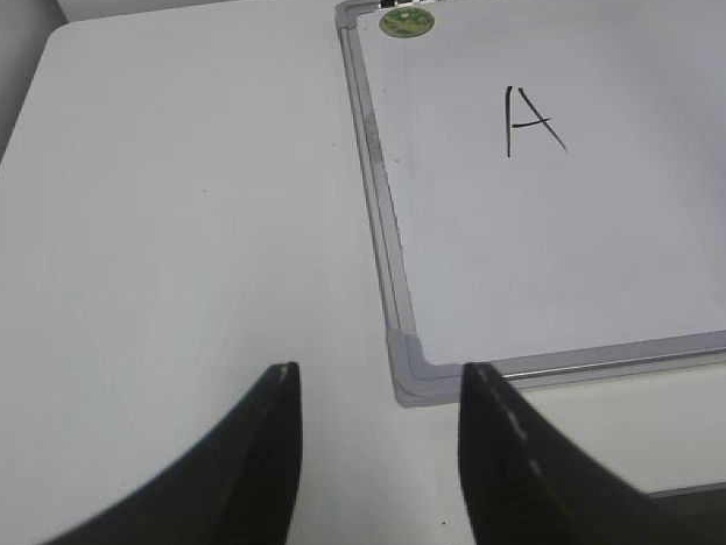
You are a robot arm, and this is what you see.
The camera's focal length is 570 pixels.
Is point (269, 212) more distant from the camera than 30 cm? yep
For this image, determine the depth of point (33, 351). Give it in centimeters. 40.0
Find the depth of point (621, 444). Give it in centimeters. 33.9
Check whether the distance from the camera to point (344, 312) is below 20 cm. nope
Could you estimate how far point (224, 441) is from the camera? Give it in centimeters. 8.7
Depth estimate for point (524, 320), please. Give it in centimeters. 38.2
